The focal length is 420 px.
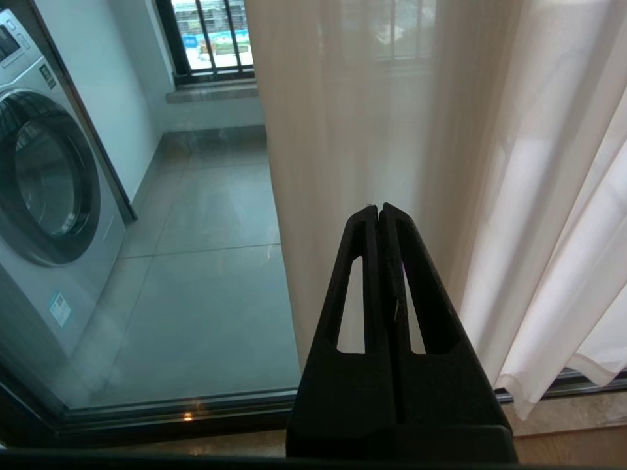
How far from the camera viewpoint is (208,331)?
0.949 meters

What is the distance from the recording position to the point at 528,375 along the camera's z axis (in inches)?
32.99

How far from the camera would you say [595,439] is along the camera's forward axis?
0.901m

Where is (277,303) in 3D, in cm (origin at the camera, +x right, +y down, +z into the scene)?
(-8.3, 16.2, 99.4)

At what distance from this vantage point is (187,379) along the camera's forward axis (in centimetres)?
88.9

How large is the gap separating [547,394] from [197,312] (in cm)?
86.5

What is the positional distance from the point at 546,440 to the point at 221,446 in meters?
0.723

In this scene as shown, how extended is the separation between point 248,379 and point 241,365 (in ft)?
0.120

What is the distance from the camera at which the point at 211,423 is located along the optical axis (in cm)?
83.2

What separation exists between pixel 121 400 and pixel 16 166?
48.9cm

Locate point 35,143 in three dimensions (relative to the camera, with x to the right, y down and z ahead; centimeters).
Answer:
(-52.7, -17.5, 83.2)

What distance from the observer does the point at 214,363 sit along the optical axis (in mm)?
911

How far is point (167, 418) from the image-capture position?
82.4cm

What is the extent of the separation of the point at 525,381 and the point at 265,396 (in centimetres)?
54.6

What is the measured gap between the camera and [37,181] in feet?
2.756

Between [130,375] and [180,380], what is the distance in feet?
0.370

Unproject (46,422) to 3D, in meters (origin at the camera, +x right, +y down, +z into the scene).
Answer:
(-0.468, 0.329, 0.762)

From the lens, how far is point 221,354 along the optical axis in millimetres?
923
